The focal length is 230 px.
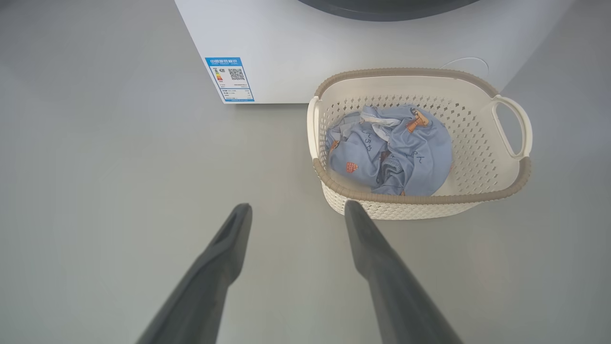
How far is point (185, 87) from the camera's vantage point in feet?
1.840

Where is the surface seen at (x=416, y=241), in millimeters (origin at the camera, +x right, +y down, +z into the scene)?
(179, 118, 375)

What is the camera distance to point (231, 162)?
462mm

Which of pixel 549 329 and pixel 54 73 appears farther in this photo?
pixel 54 73

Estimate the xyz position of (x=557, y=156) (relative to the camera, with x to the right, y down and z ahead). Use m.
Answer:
(0.482, -0.021, 0.424)

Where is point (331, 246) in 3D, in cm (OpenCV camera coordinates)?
(4.5, 12.6, 37.9)

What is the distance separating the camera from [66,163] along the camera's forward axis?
18.94 inches

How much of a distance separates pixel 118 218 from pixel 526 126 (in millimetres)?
647

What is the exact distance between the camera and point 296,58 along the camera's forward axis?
397 mm

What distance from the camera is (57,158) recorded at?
48.9 cm

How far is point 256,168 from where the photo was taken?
453 millimetres

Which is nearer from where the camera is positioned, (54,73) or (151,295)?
(151,295)

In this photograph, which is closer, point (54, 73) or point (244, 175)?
point (244, 175)

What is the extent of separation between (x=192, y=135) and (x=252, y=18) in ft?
0.888

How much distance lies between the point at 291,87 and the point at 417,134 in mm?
249

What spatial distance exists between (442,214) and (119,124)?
670 millimetres

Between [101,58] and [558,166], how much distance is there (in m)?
1.110

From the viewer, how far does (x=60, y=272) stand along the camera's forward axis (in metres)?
0.380

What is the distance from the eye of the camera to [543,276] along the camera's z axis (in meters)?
0.337

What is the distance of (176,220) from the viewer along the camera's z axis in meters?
0.414

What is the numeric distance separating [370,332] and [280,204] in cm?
23.0
